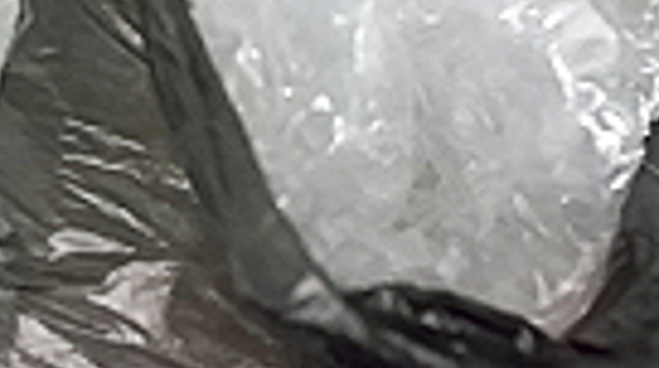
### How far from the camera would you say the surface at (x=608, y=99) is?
About 145 millimetres.

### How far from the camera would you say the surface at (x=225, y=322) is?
About 143 millimetres.

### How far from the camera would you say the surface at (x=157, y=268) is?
About 145 millimetres.

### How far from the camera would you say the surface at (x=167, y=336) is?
About 141 millimetres.

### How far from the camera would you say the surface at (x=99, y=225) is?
About 146 millimetres.

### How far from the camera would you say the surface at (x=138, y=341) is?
About 141 millimetres.

